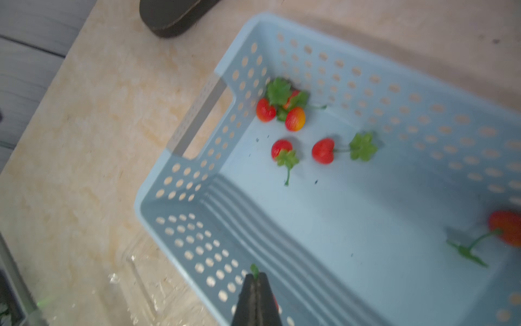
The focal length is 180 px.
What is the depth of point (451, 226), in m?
0.161
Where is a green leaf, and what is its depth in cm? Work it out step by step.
Position in the image: (279, 87)
Edges: (278, 104), (279, 77)
Apparent size = √((279 - 278)² + (104 - 77)²) = 27 px
True size ≈ 2.8 cm
Depth = focal length × true size / apparent size = 180 × 2.8 / 27 = 18.7 cm
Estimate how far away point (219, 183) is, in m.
0.236
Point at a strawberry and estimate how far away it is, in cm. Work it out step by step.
Position in the image: (266, 112)
Edges: (257, 103), (272, 119)
Apparent size = √((272 - 257)² + (119 - 103)²) = 22 px
True size ≈ 2.4 cm
Depth = focal length × true size / apparent size = 180 × 2.4 / 22 = 19.6 cm
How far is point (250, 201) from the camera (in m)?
0.221
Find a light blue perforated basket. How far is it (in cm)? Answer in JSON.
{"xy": [344, 235], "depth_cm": 18.5}
